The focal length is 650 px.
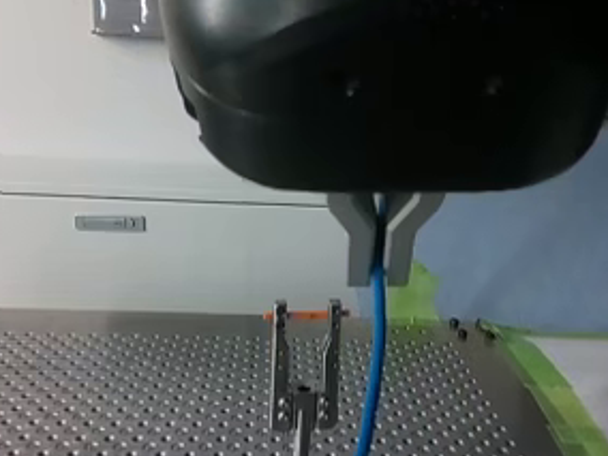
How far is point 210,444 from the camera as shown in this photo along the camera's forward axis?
472 millimetres

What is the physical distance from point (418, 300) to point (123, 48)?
90.8 centimetres

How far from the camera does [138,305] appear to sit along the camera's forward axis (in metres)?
1.180

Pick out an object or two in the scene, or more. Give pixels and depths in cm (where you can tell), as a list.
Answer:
- clip post (305,403): 30.3 cm
- blue cable (373,367)

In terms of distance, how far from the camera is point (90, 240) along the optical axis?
45.32 inches

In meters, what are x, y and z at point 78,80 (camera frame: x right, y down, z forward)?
(-0.462, -0.302, 1.365)

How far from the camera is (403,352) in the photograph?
2.102 ft

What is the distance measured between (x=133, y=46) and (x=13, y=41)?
0.233 m

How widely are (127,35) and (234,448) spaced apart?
107.6 cm

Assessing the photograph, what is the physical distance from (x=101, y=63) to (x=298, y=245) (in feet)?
1.901

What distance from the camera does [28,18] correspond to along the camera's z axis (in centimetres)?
133.5

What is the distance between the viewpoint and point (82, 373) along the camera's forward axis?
0.569 m

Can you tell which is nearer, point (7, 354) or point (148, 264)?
point (7, 354)

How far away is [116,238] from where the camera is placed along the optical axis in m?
1.152

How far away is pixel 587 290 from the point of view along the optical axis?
0.891m

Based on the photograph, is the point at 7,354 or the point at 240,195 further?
the point at 240,195

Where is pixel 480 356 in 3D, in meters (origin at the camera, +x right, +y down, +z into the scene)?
(0.175, 0.128, 0.638)

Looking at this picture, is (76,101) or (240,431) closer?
(240,431)
